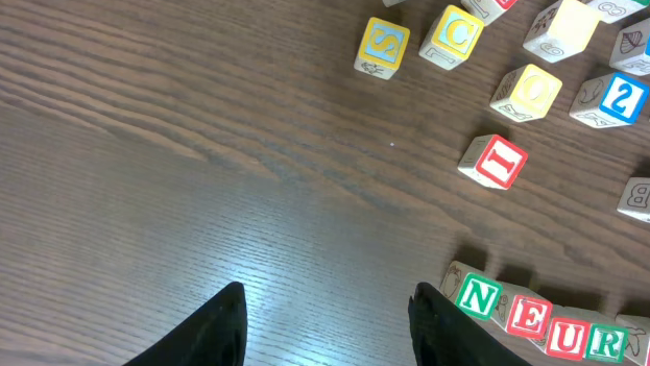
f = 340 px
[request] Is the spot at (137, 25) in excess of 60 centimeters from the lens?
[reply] Nope
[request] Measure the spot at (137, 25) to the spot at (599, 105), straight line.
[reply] 34.8 centimeters
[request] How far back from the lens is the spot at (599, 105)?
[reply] 24.1 centimeters
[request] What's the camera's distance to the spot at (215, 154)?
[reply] 26.5 centimeters
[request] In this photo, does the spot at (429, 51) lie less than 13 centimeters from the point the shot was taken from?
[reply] Nope
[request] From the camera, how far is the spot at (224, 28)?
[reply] 25.9 centimeters
